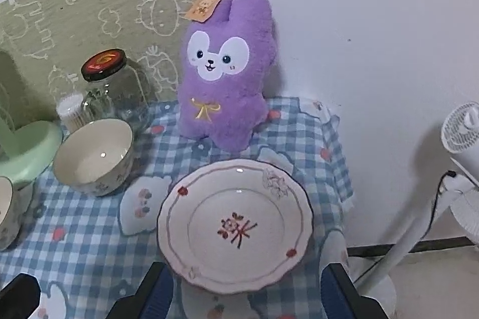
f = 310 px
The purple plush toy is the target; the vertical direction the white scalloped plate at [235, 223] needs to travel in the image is up.
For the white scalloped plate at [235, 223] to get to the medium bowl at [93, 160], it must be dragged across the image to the left.
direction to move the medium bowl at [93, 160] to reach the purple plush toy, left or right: right
